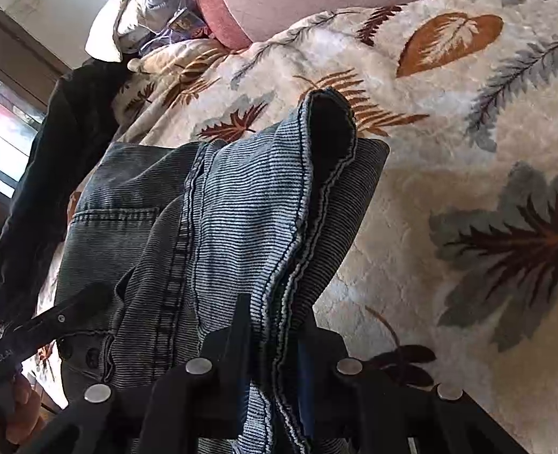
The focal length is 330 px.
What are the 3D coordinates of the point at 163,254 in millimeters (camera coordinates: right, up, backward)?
(-64, -16, -174)

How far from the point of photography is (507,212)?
0.212 m

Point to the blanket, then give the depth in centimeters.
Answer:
(531,160), 21.0 centimeters

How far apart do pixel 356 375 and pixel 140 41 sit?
2.771ft

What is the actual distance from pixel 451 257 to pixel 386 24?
0.352 meters

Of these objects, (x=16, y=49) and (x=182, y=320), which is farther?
(x=16, y=49)

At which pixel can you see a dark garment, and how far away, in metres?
(49, 187), 0.568 metres

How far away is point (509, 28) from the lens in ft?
0.884

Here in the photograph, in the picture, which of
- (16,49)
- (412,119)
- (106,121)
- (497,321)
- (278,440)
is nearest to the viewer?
(278,440)

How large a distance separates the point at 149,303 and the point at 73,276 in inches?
2.95

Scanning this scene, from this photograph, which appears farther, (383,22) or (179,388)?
(383,22)

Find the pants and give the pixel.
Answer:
(242, 213)

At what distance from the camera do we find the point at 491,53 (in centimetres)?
27.1

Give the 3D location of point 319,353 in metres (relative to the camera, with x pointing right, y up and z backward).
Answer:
(0.011, -0.035, -0.086)

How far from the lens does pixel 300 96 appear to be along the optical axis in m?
0.387

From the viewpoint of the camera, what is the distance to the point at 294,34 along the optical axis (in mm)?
486

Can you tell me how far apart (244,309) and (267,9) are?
58.2 centimetres

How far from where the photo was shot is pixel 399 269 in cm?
24.1

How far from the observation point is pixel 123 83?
0.756 m

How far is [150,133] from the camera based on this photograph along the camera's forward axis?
0.544 metres
